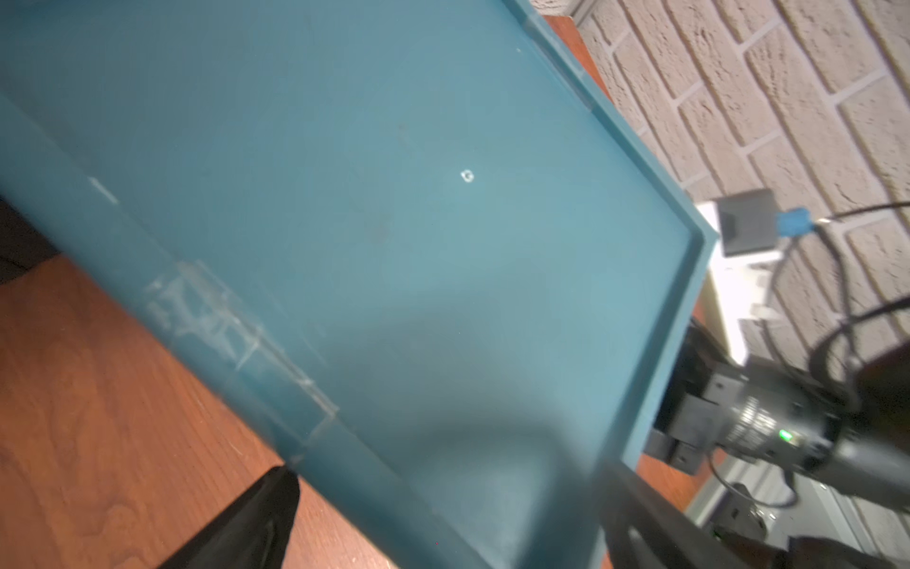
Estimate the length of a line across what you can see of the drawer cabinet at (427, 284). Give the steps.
Physical span ≈ 20.4 cm
Edge pixels: (98, 284), (700, 284)
Span in the image = 700 - 98 = 602 px
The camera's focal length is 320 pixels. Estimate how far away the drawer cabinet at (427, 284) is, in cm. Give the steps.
Depth = focal length · physical span / span in the image = 320 · 20.4 / 602 = 10.8 cm
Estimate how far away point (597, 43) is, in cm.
57.2
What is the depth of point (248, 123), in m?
0.087
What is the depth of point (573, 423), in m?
0.107
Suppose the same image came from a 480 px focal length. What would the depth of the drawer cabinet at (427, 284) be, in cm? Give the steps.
Depth = focal length · physical span / span in the image = 480 · 20.4 / 602 = 16.3 cm
